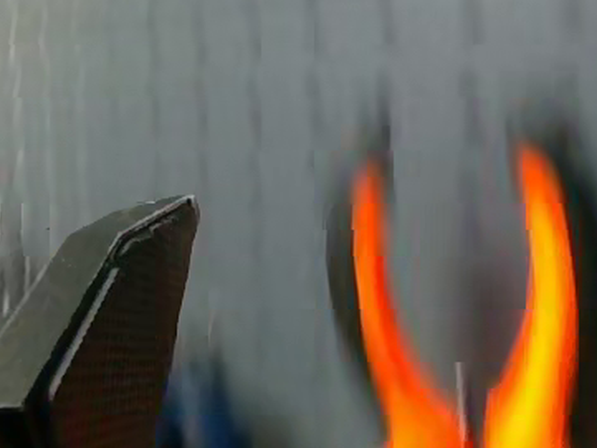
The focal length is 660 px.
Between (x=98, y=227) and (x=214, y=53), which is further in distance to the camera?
(x=214, y=53)

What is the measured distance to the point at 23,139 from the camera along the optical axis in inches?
11.37

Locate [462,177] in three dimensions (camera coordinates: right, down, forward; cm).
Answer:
(4.2, -1.2, 16.5)

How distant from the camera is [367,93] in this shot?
0.18 metres

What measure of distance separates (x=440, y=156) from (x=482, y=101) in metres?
0.02

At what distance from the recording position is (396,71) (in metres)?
0.18

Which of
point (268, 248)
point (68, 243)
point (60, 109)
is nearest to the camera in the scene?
point (68, 243)

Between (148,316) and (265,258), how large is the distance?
0.407 ft

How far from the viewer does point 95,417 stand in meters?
0.07

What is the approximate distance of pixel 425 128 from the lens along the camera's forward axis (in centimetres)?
17.1

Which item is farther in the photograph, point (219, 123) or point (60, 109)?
point (60, 109)

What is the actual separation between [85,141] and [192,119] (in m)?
0.06

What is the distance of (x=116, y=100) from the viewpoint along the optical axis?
0.25m

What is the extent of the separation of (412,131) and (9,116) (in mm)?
202

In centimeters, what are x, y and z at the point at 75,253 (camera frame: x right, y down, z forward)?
(-2.6, 0.3, 8.0)

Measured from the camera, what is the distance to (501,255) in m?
0.16

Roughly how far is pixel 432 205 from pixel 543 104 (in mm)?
38

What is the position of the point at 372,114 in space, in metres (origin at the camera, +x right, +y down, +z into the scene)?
(0.021, -0.031, 0.181)

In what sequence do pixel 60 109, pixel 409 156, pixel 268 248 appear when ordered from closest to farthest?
pixel 409 156 < pixel 268 248 < pixel 60 109

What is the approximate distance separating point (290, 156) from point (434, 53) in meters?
0.06

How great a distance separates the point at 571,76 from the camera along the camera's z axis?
148 mm

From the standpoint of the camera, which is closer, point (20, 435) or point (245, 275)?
point (20, 435)

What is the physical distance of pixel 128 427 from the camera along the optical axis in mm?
77
